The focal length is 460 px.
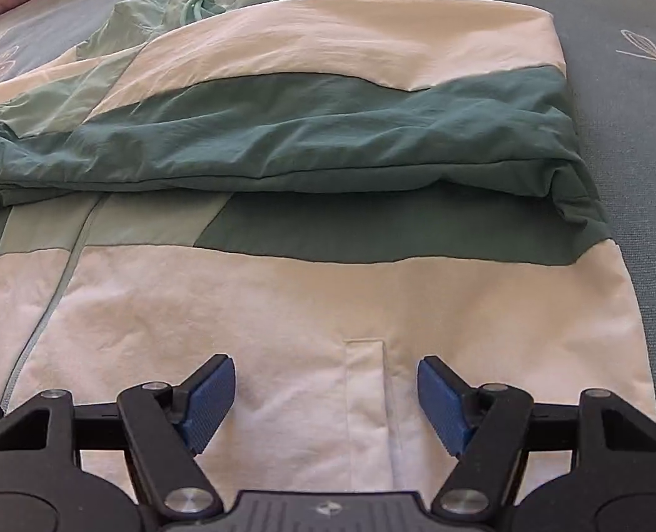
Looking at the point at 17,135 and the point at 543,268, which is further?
the point at 17,135

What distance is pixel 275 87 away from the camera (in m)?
0.24

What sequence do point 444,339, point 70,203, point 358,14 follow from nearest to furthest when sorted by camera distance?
point 444,339 < point 70,203 < point 358,14

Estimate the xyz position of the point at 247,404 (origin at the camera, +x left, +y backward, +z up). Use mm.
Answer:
(29, -161, -50)

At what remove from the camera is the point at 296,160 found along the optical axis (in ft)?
0.66

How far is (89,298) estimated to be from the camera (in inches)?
7.85

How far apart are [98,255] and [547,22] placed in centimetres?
31.8

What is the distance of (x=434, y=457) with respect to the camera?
0.14 metres

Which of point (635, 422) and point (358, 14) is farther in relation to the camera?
point (358, 14)

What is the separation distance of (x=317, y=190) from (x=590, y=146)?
0.15 m

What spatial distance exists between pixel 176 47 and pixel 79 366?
235mm

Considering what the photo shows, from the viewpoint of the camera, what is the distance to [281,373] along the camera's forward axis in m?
0.17

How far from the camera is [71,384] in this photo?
6.80 inches

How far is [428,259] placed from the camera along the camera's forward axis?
0.596ft

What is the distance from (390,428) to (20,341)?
0.18m

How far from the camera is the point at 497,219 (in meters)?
0.19

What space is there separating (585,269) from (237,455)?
5.86 inches

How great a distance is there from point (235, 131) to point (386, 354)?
14.2 centimetres

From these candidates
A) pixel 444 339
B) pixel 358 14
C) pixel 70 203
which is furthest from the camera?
pixel 358 14

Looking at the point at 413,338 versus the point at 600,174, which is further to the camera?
the point at 600,174

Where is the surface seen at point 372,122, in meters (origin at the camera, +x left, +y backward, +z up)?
(-0.020, -0.207, 0.066)

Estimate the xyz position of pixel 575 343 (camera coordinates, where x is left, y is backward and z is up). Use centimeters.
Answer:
(-8.9, -15.1, -2.8)

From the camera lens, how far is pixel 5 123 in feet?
0.95
